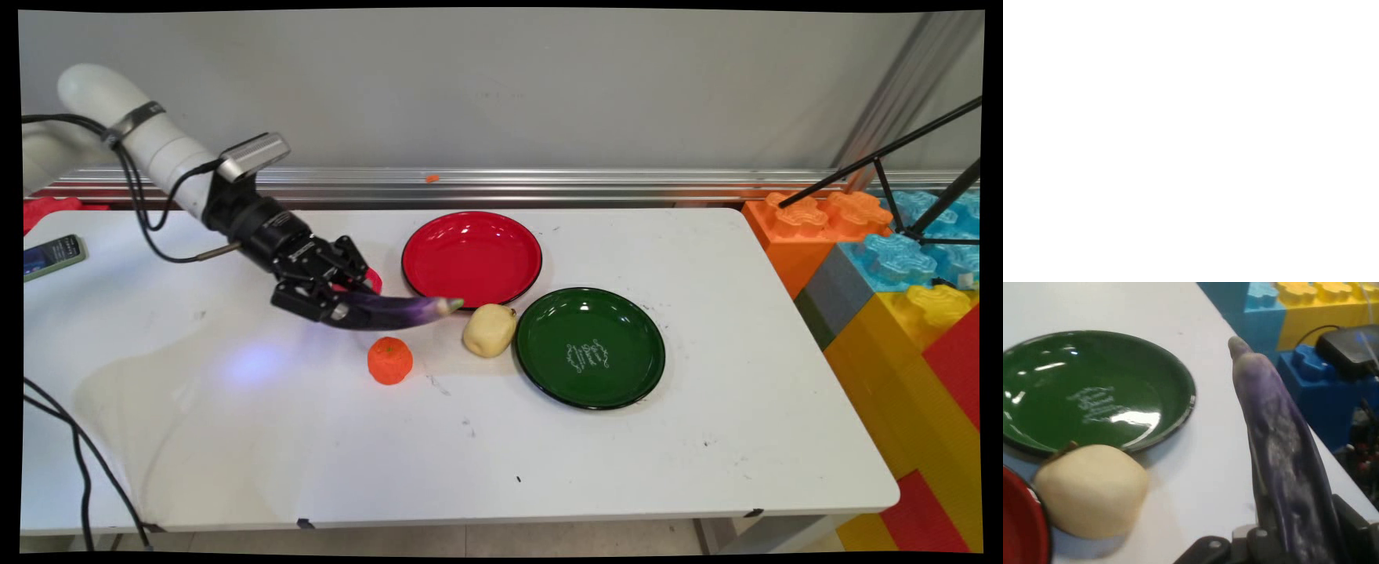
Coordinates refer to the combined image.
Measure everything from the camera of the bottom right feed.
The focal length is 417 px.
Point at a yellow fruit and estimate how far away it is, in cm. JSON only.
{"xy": [1092, 489], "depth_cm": 31.6}
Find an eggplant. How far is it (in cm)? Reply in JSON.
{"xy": [1283, 462], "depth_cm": 17.8}
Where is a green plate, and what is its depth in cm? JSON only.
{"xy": [1087, 389], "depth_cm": 48.8}
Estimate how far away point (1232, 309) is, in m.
1.240
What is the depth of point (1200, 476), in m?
0.424
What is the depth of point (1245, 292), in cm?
122.9
